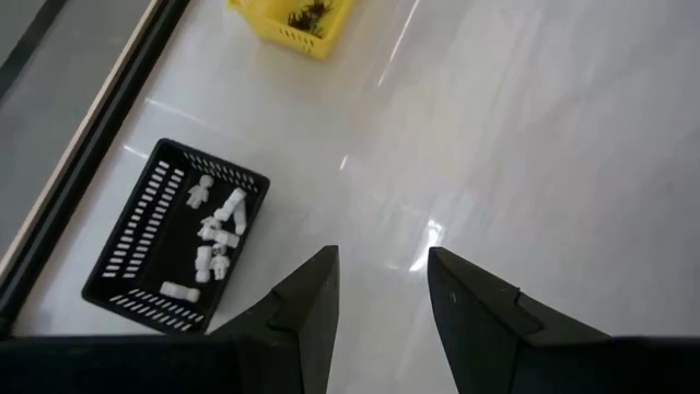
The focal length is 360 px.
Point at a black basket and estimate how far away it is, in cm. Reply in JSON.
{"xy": [149, 252], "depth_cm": 35.1}
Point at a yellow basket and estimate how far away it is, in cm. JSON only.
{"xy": [264, 22], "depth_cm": 36.6}
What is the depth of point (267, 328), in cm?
5.9
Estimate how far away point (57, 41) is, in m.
1.326
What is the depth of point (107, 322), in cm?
34.8
